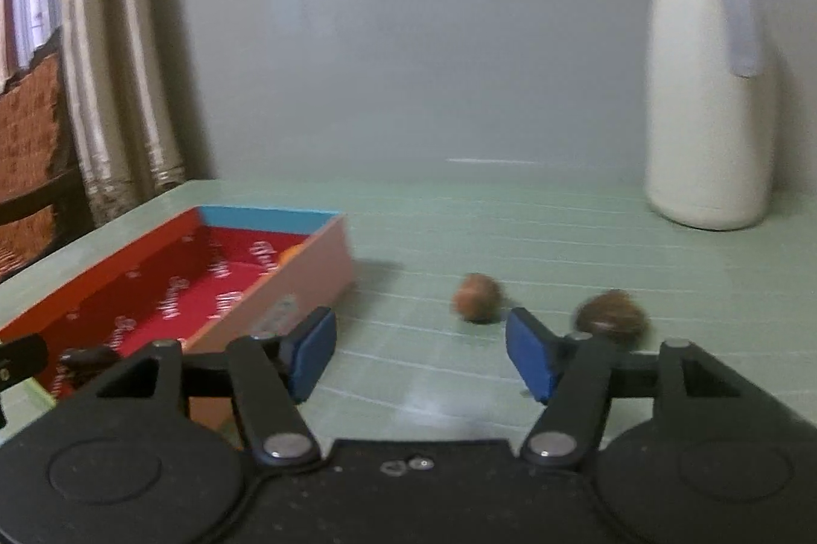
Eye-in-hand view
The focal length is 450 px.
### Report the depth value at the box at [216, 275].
37.2 cm.

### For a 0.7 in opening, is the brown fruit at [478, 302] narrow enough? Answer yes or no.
No.

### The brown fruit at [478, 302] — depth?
26.8 cm.

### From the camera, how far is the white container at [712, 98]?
29.5 cm.

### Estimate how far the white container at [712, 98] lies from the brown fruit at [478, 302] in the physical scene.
24.5 cm.

